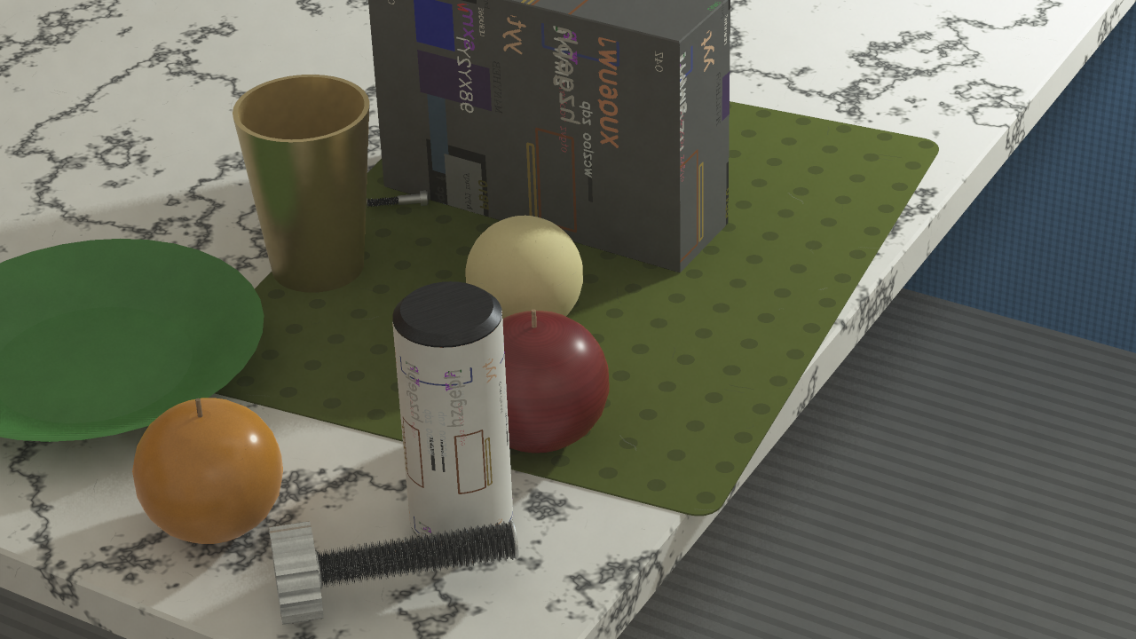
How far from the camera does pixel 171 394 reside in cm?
131.2

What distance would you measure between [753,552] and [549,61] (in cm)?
114.9

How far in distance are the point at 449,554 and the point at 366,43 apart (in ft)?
1.93

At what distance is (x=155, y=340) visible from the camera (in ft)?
4.46

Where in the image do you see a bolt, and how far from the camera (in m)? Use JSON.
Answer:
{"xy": [400, 200], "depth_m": 1.472}

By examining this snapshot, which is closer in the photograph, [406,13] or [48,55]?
[406,13]

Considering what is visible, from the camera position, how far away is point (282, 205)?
4.467 feet

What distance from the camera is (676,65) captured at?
1328mm

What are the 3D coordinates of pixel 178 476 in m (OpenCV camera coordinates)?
(-0.192, 0.077, 1.173)

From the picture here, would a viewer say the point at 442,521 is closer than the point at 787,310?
Yes

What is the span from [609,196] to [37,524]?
38.7cm

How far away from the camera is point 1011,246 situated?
2.72 meters

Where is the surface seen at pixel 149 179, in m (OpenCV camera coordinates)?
(-0.266, -0.089, 1.515)

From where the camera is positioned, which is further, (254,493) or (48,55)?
(48,55)

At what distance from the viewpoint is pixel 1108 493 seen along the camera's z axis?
2.50 metres

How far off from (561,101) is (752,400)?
0.22 meters

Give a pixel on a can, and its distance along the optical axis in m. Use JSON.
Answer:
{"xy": [453, 407], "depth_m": 1.149}

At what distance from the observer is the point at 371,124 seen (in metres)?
1.56

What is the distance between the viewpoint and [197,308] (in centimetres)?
137.4
